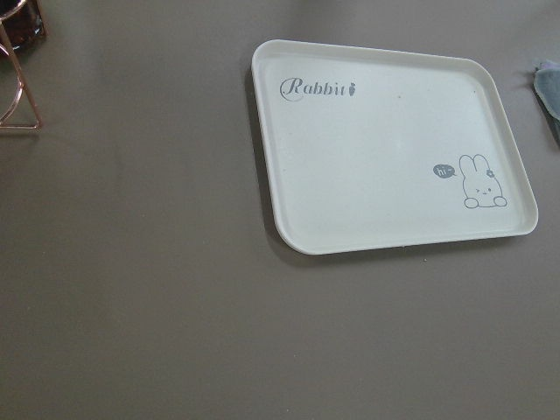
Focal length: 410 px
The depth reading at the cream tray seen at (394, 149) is 425 mm.
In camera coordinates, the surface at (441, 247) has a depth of 406 mm.
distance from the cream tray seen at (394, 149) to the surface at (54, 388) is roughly 361 mm
